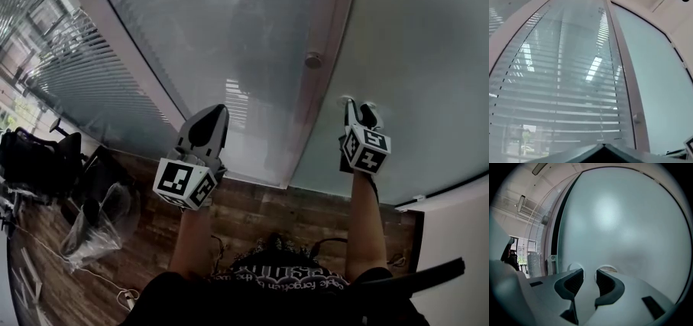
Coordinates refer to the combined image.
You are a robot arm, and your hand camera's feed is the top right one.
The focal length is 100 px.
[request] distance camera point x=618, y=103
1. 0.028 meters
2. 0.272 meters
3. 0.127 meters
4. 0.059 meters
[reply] 2
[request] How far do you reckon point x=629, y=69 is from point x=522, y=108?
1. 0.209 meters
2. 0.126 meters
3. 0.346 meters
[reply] 3
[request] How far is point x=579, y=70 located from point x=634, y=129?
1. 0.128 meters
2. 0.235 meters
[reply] 2
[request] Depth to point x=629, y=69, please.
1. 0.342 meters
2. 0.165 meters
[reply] 1
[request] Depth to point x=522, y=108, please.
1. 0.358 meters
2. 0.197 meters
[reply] 2
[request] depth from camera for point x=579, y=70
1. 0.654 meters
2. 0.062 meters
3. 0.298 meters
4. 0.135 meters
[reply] 3
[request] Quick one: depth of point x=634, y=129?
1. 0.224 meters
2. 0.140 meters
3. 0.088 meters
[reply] 1
